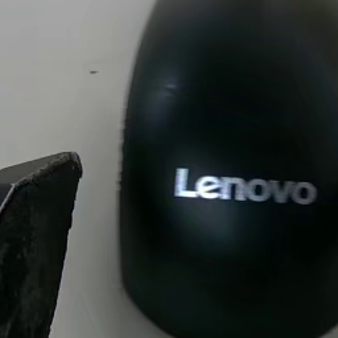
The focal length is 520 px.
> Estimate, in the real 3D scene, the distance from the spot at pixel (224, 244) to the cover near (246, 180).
1.3 cm
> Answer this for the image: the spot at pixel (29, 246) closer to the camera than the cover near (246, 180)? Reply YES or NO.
YES.
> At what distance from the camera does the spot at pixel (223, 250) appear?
Roughly 9.6 cm.
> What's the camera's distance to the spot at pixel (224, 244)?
Roughly 9.6 cm.
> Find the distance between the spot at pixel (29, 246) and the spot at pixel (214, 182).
Somewhere around 3.7 cm.
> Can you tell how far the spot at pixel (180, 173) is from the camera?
Roughly 9.8 cm from the viewpoint.
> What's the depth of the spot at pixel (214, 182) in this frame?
I'd say 9.8 cm.
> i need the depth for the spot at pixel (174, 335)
That's 10.4 cm.
